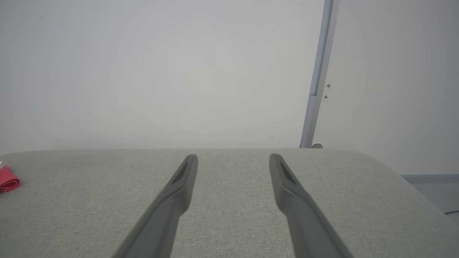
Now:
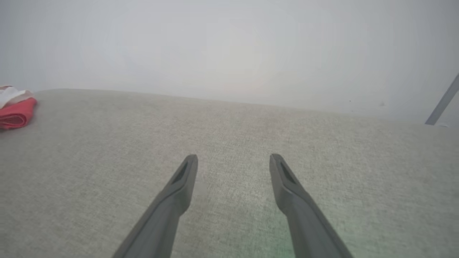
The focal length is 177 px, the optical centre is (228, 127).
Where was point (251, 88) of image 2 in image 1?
[188, 136]
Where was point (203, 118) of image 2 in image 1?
[151, 164]
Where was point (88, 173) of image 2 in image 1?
[83, 205]
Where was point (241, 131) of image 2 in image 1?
[174, 168]
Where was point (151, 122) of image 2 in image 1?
[116, 171]
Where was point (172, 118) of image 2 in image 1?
[131, 167]
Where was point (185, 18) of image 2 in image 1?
[134, 94]
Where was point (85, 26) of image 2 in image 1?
[47, 99]
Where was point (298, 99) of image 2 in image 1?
[221, 140]
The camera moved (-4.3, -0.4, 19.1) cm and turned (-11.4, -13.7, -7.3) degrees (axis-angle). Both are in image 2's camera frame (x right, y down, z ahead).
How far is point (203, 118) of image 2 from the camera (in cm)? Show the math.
In image 1: (151, 164)
Lens distortion: small
With the camera's turn undone = (151, 164) rotated by (11.4, 13.7, 7.3) degrees = (197, 120)
Parallax in x = 197 − 203 = -6 px, too small to triangulate
Depth ≈ 24.5 cm
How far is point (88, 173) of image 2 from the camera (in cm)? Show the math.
In image 1: (83, 205)
Lens distortion: too large to triangulate
Depth ≈ 16.6 cm
